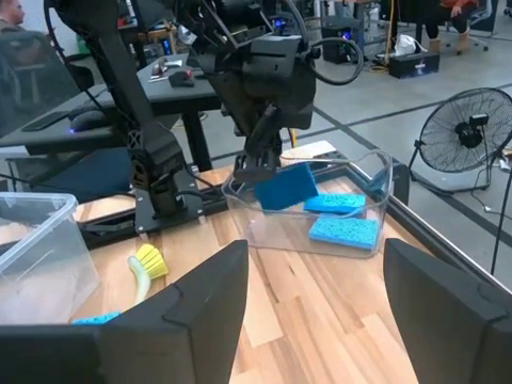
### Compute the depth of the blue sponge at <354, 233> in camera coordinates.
53.7 cm

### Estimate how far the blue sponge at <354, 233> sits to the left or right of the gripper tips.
right 9.6 cm

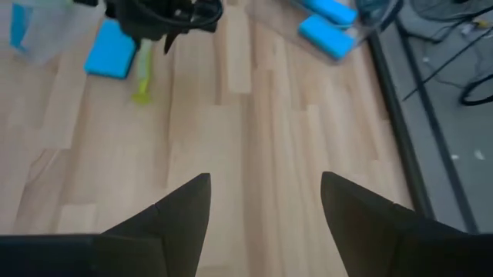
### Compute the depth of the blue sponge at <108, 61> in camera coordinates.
40.4 cm

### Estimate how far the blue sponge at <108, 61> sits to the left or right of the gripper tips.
left 23.1 cm

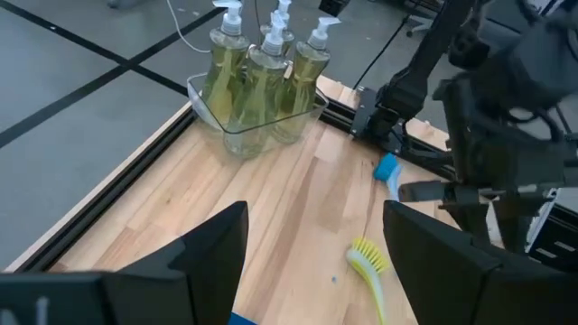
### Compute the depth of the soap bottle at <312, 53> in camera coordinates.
48.2 cm

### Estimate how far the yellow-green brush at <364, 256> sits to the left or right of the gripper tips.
right 10.5 cm

